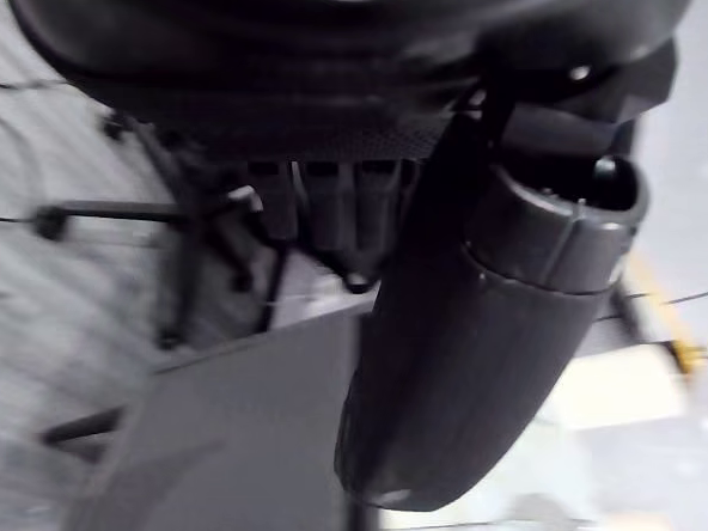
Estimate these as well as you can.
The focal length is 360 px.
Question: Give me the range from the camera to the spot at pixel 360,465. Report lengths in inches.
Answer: approximately 3.5 in

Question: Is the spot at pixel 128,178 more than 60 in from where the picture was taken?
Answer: no

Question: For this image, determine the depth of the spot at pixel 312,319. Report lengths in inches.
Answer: approximately 19.2 in

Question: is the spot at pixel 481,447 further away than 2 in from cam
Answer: yes

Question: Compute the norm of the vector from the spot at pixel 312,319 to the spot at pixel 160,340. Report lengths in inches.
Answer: approximately 22.8 in

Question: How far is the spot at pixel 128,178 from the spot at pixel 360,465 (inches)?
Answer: approximately 41.7 in

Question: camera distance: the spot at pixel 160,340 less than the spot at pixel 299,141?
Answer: no

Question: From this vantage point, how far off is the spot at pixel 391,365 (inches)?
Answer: approximately 2.8 in

